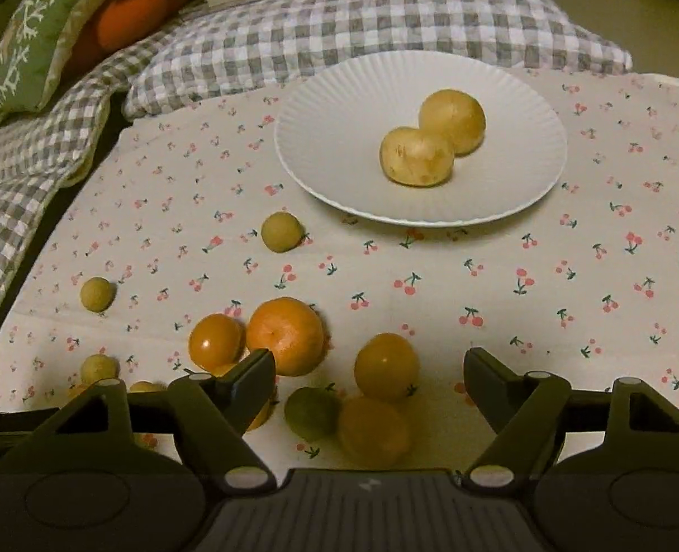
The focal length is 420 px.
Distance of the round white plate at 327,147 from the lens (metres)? 0.307 metres
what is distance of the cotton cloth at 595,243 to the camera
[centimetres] 23.6 centimetres
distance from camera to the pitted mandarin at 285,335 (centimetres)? 21.4 centimetres
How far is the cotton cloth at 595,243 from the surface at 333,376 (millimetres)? 188 millimetres
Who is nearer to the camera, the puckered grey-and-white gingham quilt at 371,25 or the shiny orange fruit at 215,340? the shiny orange fruit
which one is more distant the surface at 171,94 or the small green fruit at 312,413 the surface at 171,94
